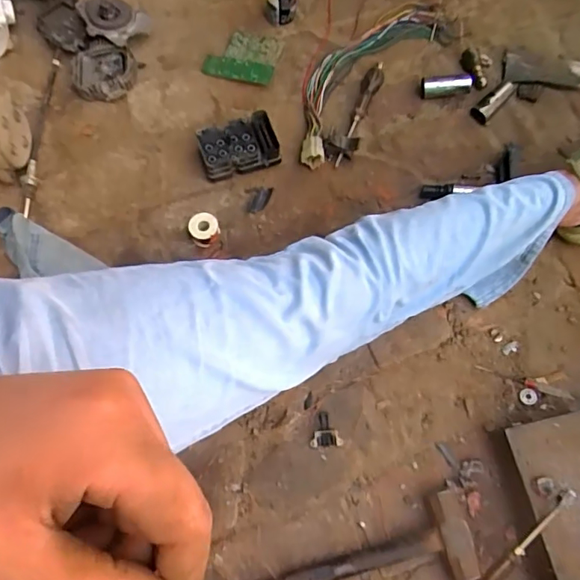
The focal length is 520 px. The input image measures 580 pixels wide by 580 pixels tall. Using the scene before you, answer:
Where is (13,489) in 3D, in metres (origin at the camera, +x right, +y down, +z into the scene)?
(-0.080, 0.058, 0.150)

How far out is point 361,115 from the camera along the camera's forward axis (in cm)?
83.0

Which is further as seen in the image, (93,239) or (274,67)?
(274,67)

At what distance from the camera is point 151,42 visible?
89.7cm

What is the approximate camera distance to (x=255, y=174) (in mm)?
818

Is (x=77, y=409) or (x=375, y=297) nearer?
(x=77, y=409)

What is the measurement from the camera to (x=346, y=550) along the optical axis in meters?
0.635

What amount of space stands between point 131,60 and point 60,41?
13.7cm

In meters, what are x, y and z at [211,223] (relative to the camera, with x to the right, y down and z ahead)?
(-0.115, -0.099, 0.761)

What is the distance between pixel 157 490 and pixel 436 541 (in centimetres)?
56.7

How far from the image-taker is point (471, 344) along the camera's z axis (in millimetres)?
724

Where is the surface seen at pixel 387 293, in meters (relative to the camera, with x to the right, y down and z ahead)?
(0.105, 0.004, 0.559)

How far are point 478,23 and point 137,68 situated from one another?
1.915ft

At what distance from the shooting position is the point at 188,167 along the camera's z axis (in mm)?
824

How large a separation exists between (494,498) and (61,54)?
0.962 meters

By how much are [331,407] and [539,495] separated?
267 mm

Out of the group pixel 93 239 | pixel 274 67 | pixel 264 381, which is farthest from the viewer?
pixel 274 67

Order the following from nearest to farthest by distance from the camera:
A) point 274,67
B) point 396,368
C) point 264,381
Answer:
point 264,381 → point 396,368 → point 274,67

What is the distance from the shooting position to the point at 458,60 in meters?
0.844

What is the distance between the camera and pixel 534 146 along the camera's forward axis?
0.792 m

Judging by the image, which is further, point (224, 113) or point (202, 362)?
point (224, 113)

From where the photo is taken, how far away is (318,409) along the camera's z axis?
704mm

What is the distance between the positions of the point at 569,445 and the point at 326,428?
11.43 inches
